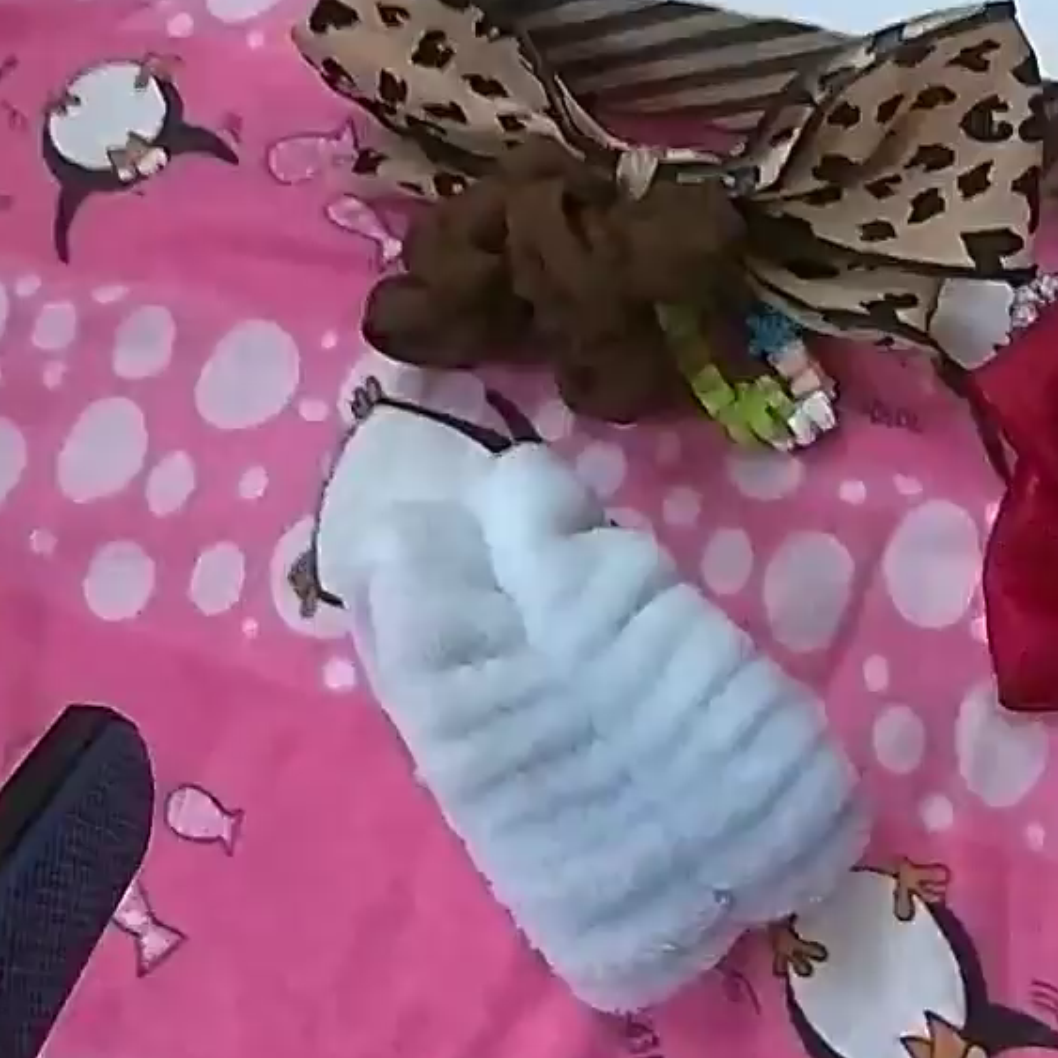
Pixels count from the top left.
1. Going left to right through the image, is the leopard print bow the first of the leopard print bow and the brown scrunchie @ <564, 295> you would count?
no
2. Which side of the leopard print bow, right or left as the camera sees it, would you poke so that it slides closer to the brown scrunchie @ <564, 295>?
right
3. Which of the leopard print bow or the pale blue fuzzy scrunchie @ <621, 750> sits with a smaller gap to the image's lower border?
the pale blue fuzzy scrunchie
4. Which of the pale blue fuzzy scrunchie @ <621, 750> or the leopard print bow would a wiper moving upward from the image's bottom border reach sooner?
the pale blue fuzzy scrunchie
